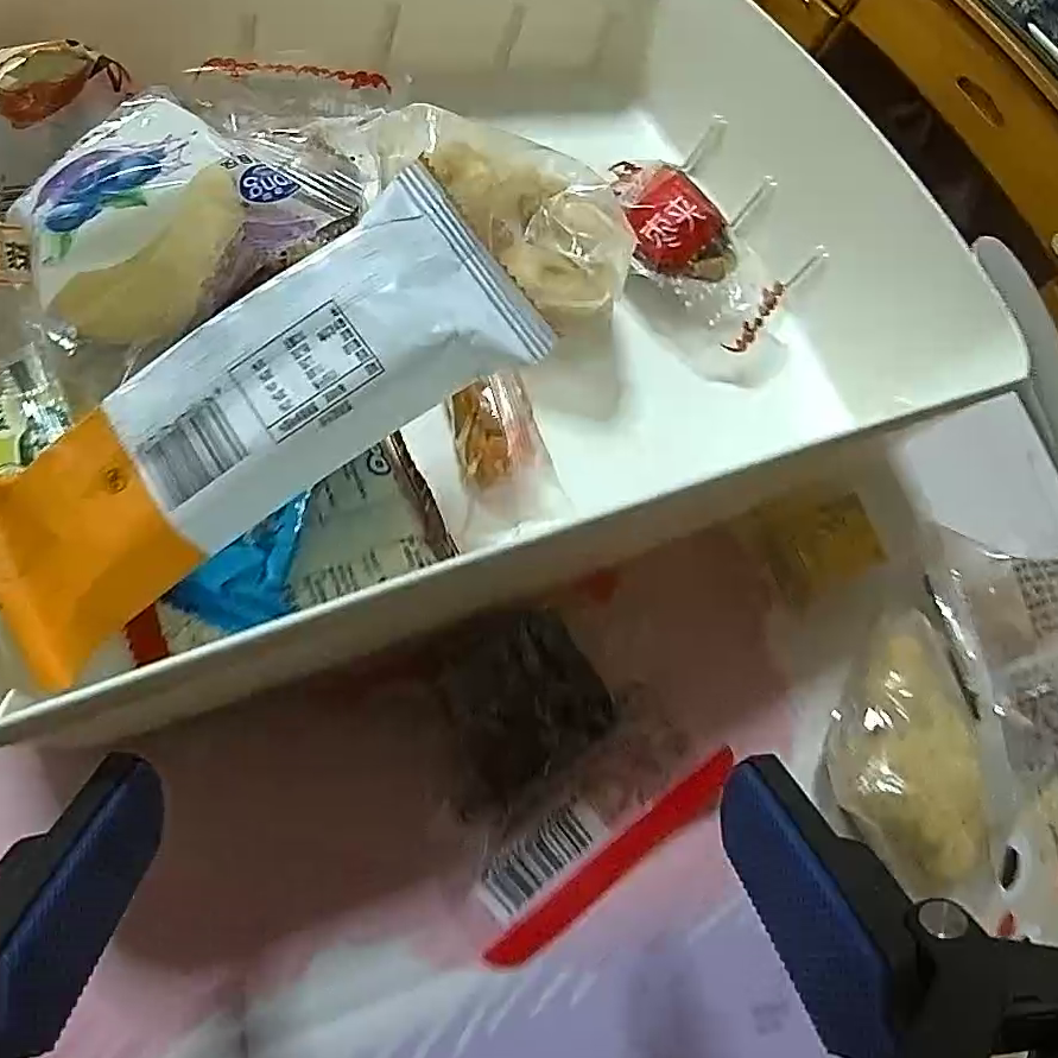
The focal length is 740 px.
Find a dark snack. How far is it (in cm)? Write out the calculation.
Pixel: (523, 715)
Edges: (450, 727), (610, 693)
Apparent span = √((610 − 450)² + (727 − 693)²) = 164 px
Real span ≈ 4.1 cm
Depth = focal length × real span ÷ apparent span = 740 × 4.1 ÷ 164 = 18.5 cm
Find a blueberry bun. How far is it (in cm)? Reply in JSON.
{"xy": [137, 234], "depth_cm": 14.7}
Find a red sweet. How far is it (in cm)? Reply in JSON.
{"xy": [671, 225], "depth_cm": 22.6}
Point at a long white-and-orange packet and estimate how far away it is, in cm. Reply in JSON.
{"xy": [249, 412], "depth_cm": 13.2}
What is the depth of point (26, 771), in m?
0.15
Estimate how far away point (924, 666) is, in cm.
18.8
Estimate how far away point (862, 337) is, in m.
0.23
